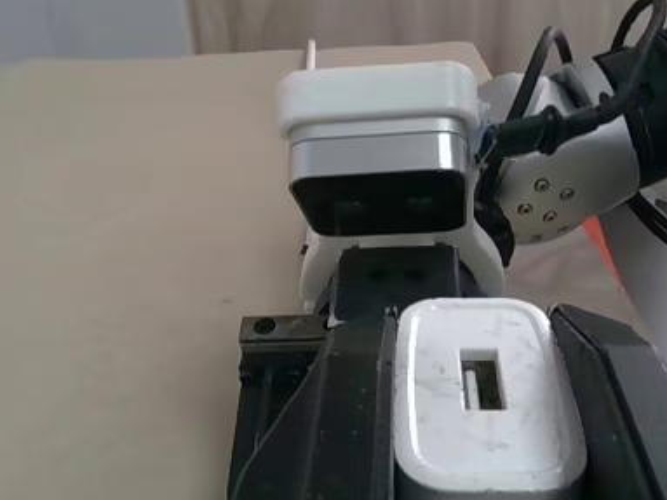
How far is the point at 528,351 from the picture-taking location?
0.087 meters

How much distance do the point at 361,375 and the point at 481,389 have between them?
0.017 metres

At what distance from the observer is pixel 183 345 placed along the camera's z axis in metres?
0.287

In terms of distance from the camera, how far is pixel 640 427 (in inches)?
2.54

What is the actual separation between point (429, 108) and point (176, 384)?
0.157 m

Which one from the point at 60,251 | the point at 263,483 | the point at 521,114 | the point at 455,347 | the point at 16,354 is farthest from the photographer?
the point at 60,251

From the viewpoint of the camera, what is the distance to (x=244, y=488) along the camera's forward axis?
6.5 cm

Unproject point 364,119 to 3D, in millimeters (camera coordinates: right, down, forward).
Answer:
(8, -31, 166)

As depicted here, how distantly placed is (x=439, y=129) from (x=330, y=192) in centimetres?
3.1

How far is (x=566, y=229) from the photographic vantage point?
27.0 centimetres

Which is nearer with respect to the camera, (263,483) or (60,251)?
(263,483)

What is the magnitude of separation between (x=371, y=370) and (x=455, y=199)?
99mm

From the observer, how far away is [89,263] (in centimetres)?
34.8

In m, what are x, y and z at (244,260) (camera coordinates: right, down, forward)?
(-0.043, 0.005, 0.342)

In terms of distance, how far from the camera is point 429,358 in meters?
0.088

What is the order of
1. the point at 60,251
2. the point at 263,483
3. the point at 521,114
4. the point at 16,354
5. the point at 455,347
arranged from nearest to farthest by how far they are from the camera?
the point at 263,483 < the point at 455,347 < the point at 521,114 < the point at 16,354 < the point at 60,251

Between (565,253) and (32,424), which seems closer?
(32,424)

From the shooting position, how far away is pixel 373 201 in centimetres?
17.2

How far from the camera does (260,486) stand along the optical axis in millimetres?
65

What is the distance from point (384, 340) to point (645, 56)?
191 millimetres

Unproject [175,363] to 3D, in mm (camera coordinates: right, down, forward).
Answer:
(-62, 45, 277)

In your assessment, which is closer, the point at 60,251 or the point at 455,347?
the point at 455,347

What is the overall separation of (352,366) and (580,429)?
0.089 ft
